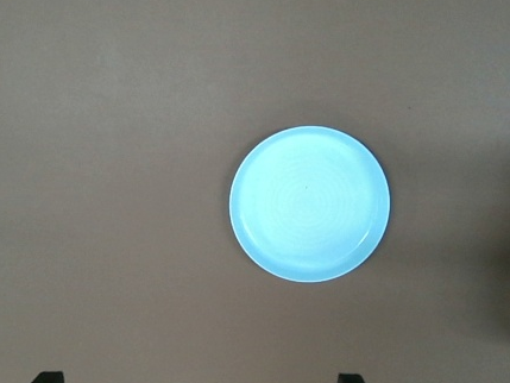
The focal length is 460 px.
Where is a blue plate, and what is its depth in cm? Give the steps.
Pixel: (309, 202)
Opposite edges: (230, 203), (389, 203)
Size in pixels = 389 - 230 = 159 px
True size ≈ 18.5 cm
Distance from the camera = focal length * true size / size in pixels = 460 * 18.5 / 159 = 53.5 cm
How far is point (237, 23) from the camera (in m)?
0.526
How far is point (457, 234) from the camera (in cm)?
54.5
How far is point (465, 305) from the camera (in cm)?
56.1
